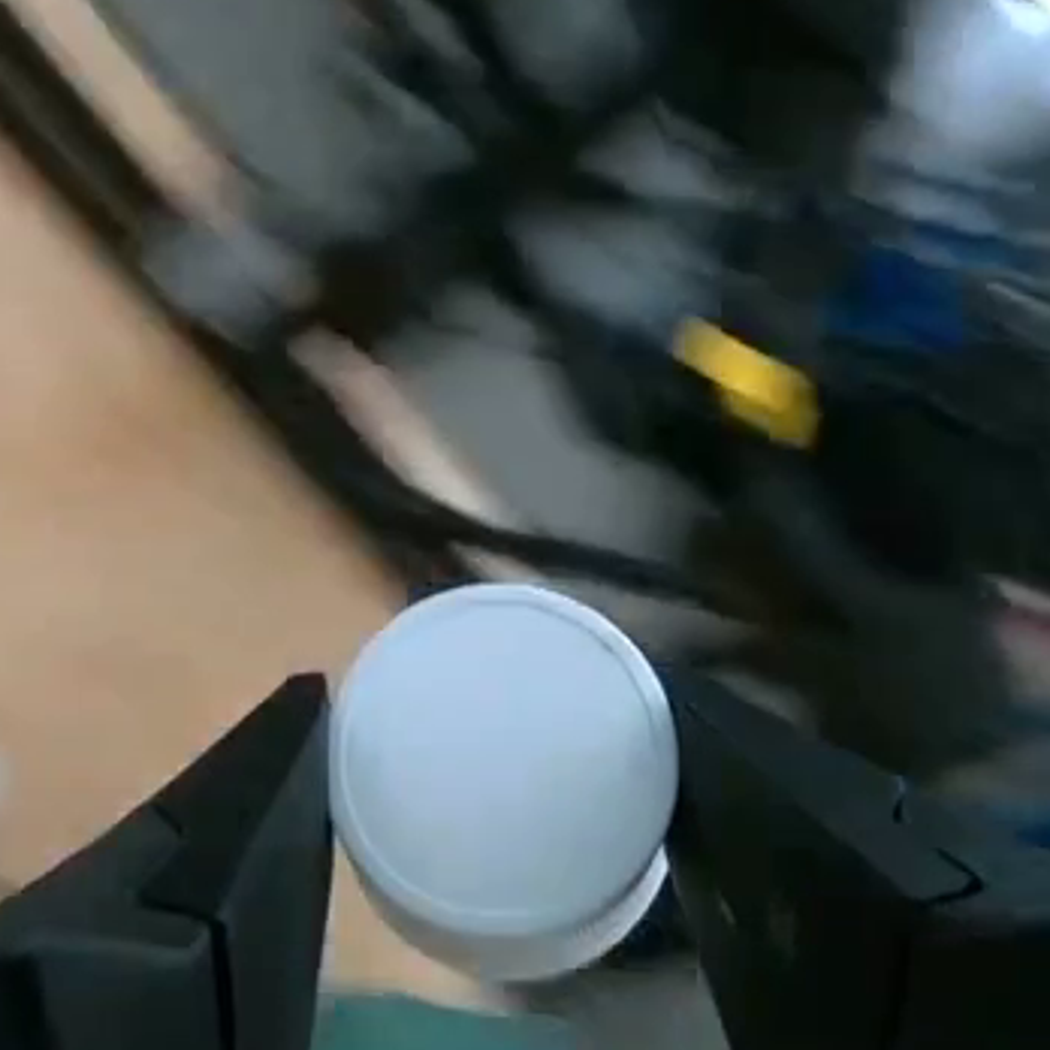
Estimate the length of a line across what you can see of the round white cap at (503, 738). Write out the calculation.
Physical size ≈ 3.9 cm
Edges: (503, 586), (503, 979)
Size in the image = 979 - 586 = 393 px
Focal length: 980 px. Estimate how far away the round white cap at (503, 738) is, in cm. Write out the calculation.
Depth = focal length · physical size / size in the image = 980 · 3.9 / 393 = 9.7 cm
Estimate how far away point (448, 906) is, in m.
0.091
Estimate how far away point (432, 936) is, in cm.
9.3
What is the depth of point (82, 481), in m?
0.509
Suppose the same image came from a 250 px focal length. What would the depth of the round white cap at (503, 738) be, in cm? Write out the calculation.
Depth = focal length · physical size / size in the image = 250 · 3.9 / 393 = 2.5 cm
